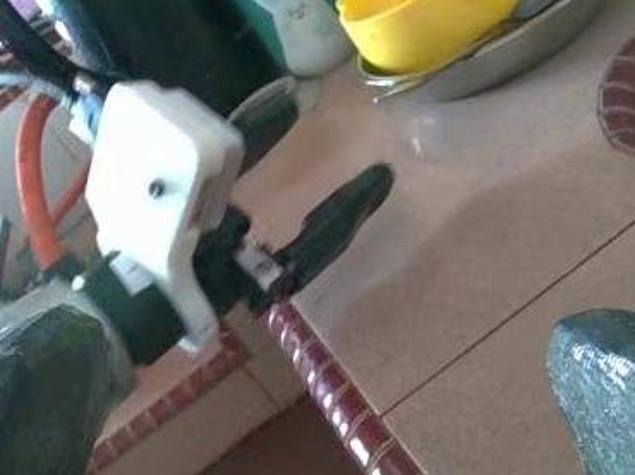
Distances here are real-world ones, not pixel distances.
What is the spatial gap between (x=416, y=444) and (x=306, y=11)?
373 mm

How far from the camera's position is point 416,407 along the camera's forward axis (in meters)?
0.230

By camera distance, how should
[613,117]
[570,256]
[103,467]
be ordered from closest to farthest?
1. [570,256]
2. [613,117]
3. [103,467]

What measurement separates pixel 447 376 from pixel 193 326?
0.096 m

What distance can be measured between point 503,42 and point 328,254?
0.460 feet

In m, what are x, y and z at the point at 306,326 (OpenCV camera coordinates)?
(-0.006, 0.040, 0.304)

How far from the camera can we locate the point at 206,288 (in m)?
0.270

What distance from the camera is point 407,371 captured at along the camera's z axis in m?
0.246

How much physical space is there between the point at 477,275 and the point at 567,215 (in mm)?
39

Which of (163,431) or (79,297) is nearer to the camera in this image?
(79,297)

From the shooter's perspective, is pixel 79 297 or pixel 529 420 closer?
pixel 529 420

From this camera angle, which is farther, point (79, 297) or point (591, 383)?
point (79, 297)

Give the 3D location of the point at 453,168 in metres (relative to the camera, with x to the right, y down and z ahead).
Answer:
(0.064, -0.032, 0.335)

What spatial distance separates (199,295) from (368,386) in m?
0.072

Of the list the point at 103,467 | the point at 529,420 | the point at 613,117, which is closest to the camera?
the point at 529,420

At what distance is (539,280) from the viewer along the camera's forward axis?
24.5cm

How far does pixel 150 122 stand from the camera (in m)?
0.224

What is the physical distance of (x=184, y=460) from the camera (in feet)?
1.717

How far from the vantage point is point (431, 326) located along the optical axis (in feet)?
0.845

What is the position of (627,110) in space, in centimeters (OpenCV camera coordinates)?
(13.0, -5.3, 30.4)

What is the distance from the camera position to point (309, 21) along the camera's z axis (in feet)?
1.684

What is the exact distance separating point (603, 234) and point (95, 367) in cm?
20.1

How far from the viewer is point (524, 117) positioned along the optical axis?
335mm
